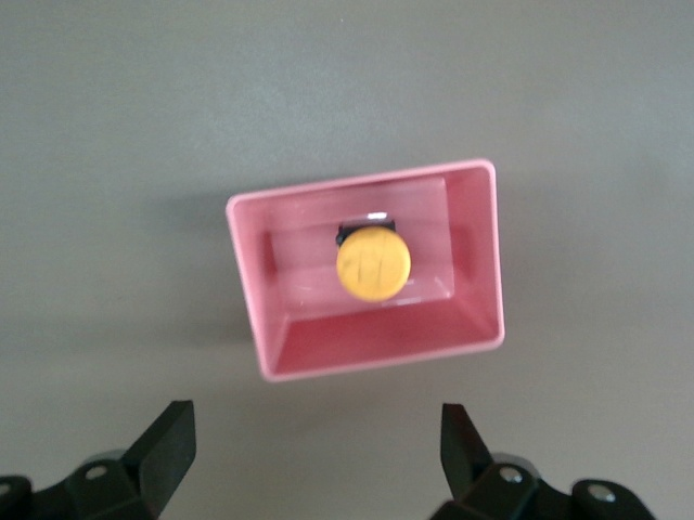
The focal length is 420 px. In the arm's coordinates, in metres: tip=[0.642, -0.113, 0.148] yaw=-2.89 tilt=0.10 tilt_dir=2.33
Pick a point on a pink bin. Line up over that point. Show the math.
Pink bin: pixel (311, 329)
Going straight down, the gripper lands at: (323, 304)
Gap right in the picture ~ -0.008 m
Gap up in the picture ~ -0.014 m
Picture right, in the arm's axes = (cos(yaw), sin(yaw)) = (cos(-2.89), sin(-2.89)) = (-0.969, -0.249)
Picture up, in the arm's axes = (-sin(yaw), cos(yaw)) = (0.249, -0.969)
Move = gap right * picture right + gap up * picture up = -0.008 * (-0.969, -0.249) + (-0.014) * (0.249, -0.969) = (0.004, 0.016) m
Goal = tip + move = (0.642, -0.113) + (0.004, 0.016) = (0.646, -0.097) m
Length of the move = sqrt(0.004**2 + 0.016**2) = 0.016 m
Lined up already (within 0.02 m)? 0.016 < 0.02, so yes
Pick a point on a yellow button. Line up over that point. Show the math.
Yellow button: pixel (374, 264)
Going straight down, the gripper lands at: (323, 304)
Gap right in the picture ~ 0.028 m
Gap up in the picture ~ 0.046 m
Picture right, in the arm's axes = (cos(yaw), sin(yaw)) = (cos(-2.89), sin(-2.89)) = (-0.969, -0.249)
Picture up, in the arm's axes = (-sin(yaw), cos(yaw)) = (0.249, -0.969)
Move = gap right * picture right + gap up * picture up = 0.028 * (-0.969, -0.249) + 0.046 * (0.249, -0.969) = (-0.016, -0.052) m
Goal = tip + move = (0.642, -0.113) + (-0.016, -0.052) = (0.626, -0.165) m
Length of the move = sqrt((-0.016)**2 + (-0.052)**2) = 0.054 m
Lined up already (within 0.02 m)? 0.054 >= 0.02, so no
